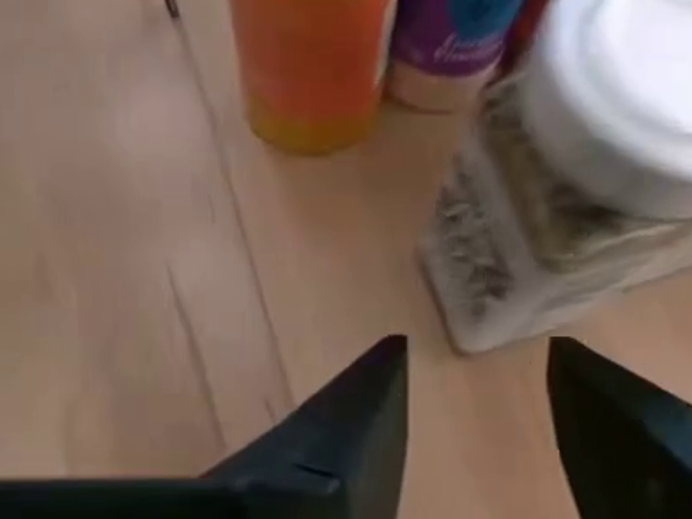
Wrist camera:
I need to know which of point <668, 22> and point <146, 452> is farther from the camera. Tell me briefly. point <146, 452>
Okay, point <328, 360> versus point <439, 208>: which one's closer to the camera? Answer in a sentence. Point <439, 208> is nearer the lens.
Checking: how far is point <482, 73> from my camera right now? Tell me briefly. Estimated at 7.7 inches.
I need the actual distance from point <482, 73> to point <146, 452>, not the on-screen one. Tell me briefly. Estimated: 6.8 inches.
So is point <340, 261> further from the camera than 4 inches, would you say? Yes
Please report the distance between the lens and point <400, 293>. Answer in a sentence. Its depth is about 7.2 inches.
